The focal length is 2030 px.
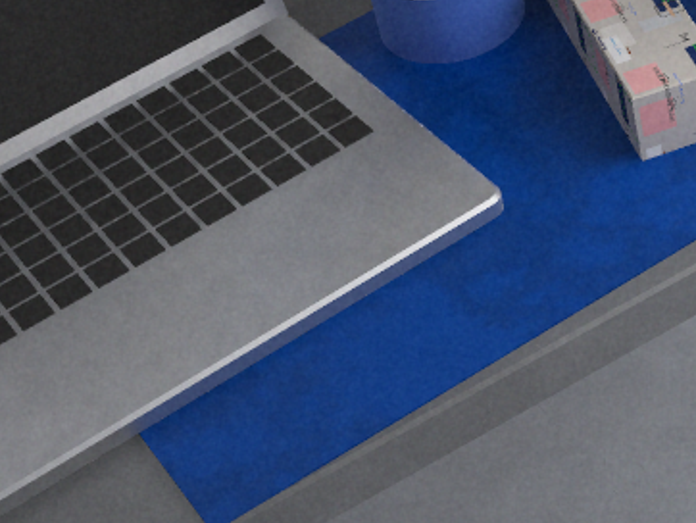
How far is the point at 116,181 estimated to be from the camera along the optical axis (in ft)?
3.20

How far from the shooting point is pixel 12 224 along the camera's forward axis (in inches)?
38.19

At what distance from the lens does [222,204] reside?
94.6 centimetres

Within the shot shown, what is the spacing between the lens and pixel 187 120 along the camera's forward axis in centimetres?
100.0

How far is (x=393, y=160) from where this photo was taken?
94.3 centimetres

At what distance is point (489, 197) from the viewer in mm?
909

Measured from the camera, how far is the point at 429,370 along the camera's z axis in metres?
0.86

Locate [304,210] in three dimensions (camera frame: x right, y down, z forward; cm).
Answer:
(-2.0, -2.3, 93.1)

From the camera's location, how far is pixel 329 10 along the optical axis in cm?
106.7
